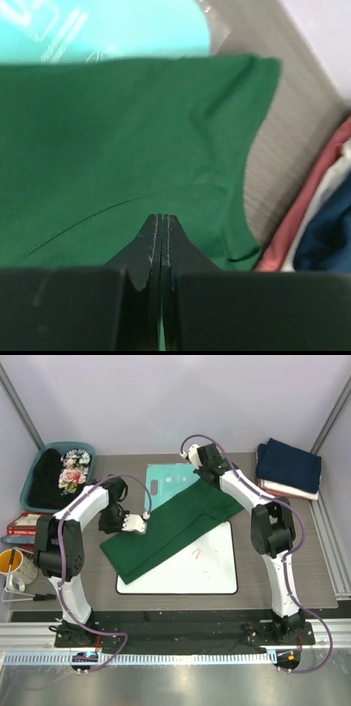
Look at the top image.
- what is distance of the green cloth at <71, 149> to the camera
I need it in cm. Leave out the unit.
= 20.6
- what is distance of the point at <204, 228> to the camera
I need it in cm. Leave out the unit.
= 27.6
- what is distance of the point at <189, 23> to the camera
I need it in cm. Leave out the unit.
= 23.2
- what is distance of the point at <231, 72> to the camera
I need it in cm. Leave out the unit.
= 25.9
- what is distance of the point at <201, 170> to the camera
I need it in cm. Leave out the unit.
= 26.3
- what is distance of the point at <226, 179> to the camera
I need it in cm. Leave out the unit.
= 27.8
